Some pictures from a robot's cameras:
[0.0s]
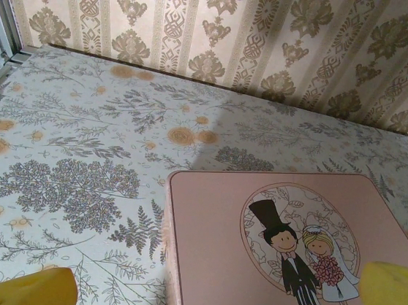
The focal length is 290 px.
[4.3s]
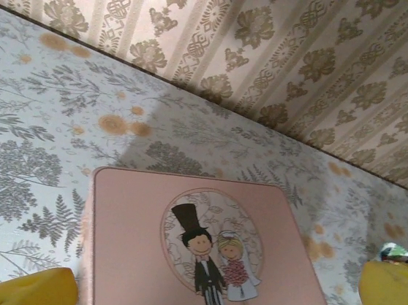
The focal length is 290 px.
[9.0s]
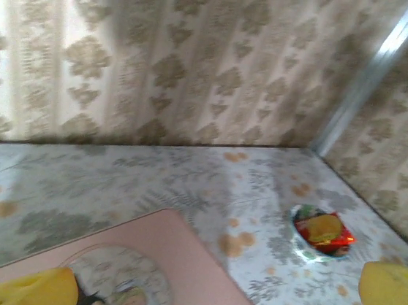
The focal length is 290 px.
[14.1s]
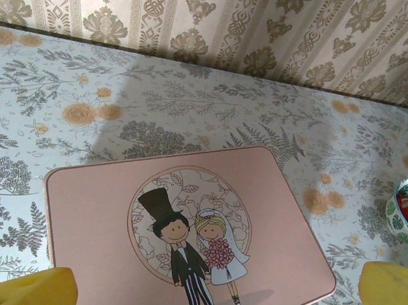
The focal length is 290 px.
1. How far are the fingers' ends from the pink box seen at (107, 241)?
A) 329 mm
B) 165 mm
B
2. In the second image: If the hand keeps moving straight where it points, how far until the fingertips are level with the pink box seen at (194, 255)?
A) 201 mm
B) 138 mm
B
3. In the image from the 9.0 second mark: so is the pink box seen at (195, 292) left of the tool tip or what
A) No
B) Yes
B
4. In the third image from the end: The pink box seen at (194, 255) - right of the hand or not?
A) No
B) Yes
A
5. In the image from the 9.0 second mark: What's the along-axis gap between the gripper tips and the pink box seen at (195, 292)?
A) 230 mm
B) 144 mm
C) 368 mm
B
